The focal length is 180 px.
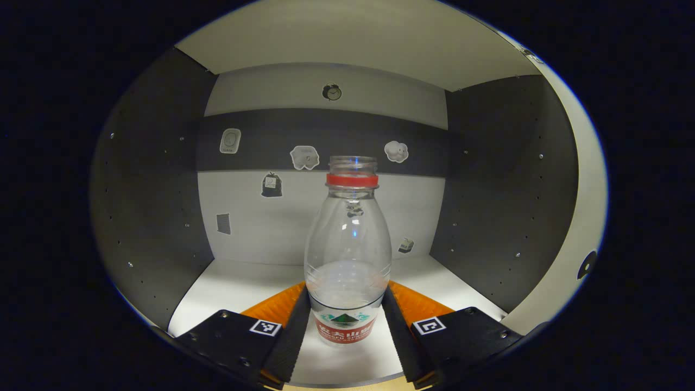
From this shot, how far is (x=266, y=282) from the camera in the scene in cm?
24.5

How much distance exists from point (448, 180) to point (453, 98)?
0.206 metres

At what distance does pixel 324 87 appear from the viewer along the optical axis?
23.1 centimetres

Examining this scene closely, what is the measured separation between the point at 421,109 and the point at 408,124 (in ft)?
0.170

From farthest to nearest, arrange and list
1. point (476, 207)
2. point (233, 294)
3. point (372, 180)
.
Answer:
point (476, 207) → point (233, 294) → point (372, 180)

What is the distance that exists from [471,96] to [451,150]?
5.56 inches

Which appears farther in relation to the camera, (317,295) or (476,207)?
(476,207)

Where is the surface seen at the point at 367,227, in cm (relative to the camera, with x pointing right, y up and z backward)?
(1.1, -1.8, -9.1)

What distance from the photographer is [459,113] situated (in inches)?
9.90

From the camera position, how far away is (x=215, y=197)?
0.244 metres

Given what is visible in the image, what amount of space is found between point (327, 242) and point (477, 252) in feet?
0.943

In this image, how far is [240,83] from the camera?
0.187 meters

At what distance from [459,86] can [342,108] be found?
0.250m

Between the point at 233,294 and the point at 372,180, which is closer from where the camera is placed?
the point at 372,180

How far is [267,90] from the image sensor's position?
0.686 ft

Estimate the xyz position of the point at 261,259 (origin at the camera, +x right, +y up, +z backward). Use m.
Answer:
(-0.170, -0.141, -0.297)

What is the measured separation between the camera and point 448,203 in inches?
12.40

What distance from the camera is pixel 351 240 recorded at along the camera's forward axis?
0.289 ft

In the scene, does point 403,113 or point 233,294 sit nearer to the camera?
point 233,294

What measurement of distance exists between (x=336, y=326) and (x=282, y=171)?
24.7 centimetres

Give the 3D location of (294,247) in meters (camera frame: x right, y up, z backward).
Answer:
(-0.098, -0.108, -0.304)

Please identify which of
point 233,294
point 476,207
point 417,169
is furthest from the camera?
point 417,169

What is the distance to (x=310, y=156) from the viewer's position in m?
0.264
